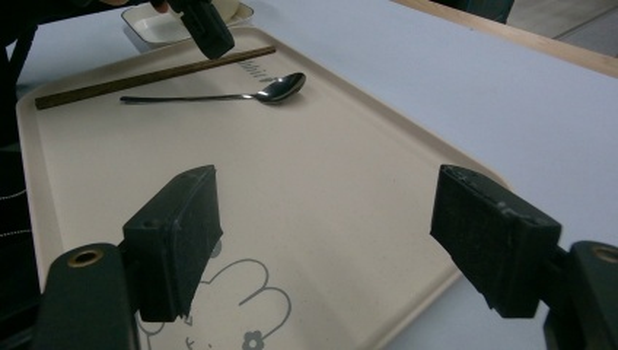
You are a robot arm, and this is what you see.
[request] Going by depth from the camera, is the spot at <519, 309> the nearer one relative to the chopsticks at <153, 76>?
[A] Yes
[B] No
[reply] A
[request] What's farther from the viewpoint: the spot at <356, 60> or the spot at <72, 142>?
[A] the spot at <72, 142>
[B] the spot at <356, 60>
[reply] B
[request] From where the camera is, is the spot at <573, 263> the more distant one compared to the spot at <397, 257>?
[A] Yes
[B] No
[reply] B
[request] Next: the spot at <507, 139> or the spot at <308, 54>, which is closer to the camera?
[A] the spot at <308, 54>
[B] the spot at <507, 139>
[reply] B
[request] Measure how far the chopsticks at <153, 76> and the spot at <519, 309> are from each other.
[A] 0.14 m
[B] 0.08 m
[C] 0.22 m
[D] 0.37 m
[reply] D
